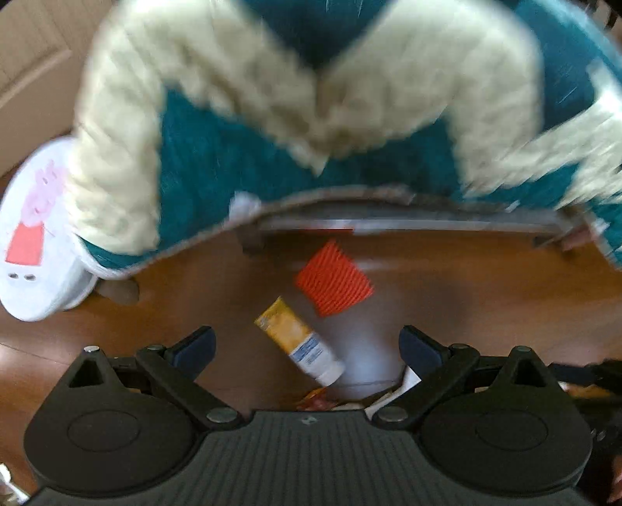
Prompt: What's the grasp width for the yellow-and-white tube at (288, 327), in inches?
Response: 1.9 inches

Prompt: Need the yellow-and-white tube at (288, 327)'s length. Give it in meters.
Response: 0.139 meters

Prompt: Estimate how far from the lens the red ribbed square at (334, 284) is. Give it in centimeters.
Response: 43.9 centimeters

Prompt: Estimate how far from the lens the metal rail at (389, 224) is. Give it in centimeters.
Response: 37.0 centimeters

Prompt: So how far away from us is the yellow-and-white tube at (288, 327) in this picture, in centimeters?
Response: 38.5 centimeters

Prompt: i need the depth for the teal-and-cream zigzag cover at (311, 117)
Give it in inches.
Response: 5.9 inches

